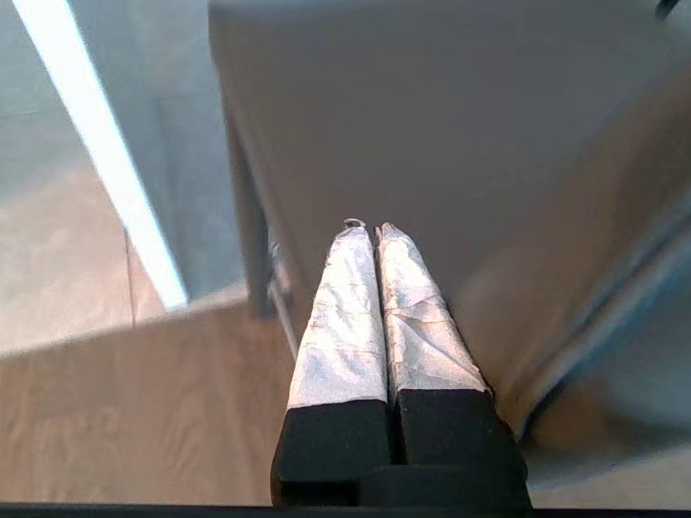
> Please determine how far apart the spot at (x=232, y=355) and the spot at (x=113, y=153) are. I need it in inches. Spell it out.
Seventeen inches
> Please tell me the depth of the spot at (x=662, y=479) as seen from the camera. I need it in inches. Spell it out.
Thirty-one inches
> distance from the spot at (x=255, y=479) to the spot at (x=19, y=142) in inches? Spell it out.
Thirty-seven inches
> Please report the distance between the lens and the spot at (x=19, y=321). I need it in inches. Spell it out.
Thirty-three inches
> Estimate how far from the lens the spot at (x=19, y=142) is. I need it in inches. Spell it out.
Forty-two inches
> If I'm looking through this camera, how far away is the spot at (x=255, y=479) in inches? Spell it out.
Twenty-nine inches
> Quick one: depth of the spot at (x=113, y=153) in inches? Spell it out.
Twenty-two inches
